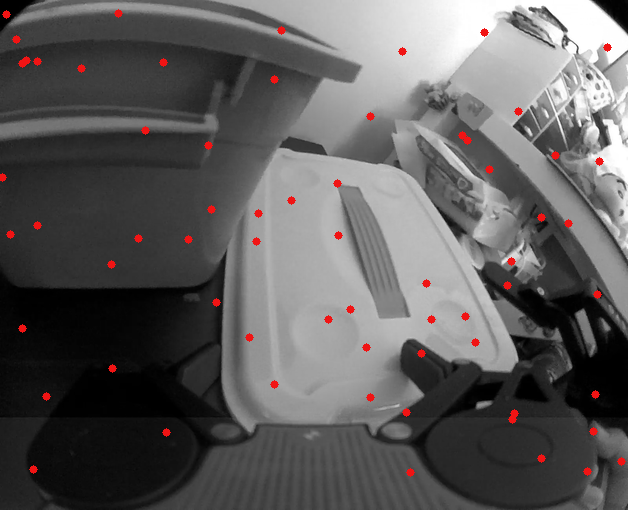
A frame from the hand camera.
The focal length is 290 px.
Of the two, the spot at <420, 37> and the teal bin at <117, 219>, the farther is the spot at <420, 37>.
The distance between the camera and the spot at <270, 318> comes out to 16.2 cm.
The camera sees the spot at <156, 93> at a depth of 6.4 cm.
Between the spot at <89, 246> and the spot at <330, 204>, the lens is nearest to the spot at <89, 246>.
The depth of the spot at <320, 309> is 17.4 cm.
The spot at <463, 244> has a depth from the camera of 31.5 cm.
